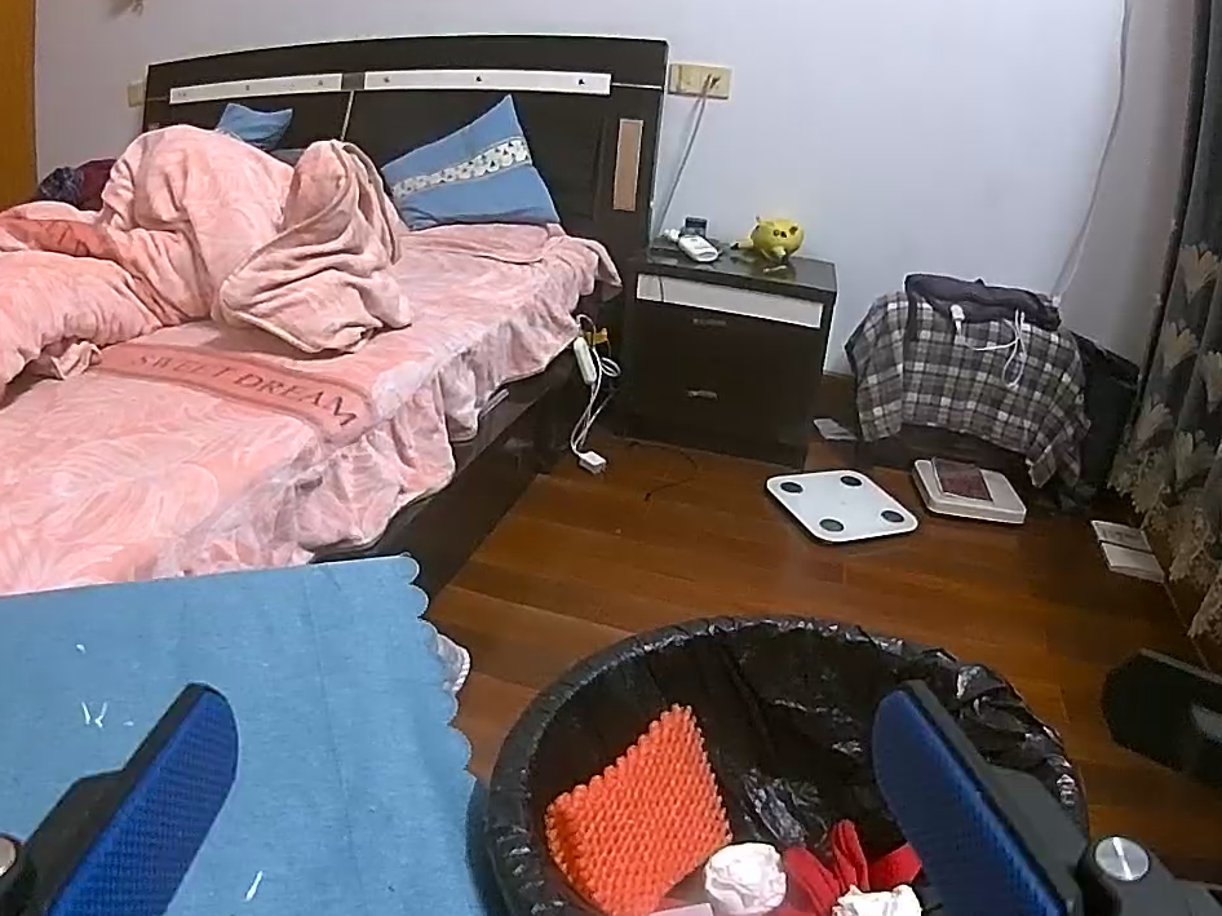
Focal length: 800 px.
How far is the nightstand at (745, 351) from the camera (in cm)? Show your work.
Real span ≈ 49.4 cm
Opposite edges: (624, 328), (822, 366)
Apparent span = √((822 - 624)² + (366 - 328)²) = 202 px
Distance from the camera = focal length · real span / apparent span = 800 · 49.4 / 202 = 195.6 cm
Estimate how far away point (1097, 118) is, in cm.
162.3
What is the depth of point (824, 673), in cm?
52.4
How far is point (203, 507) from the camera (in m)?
0.811
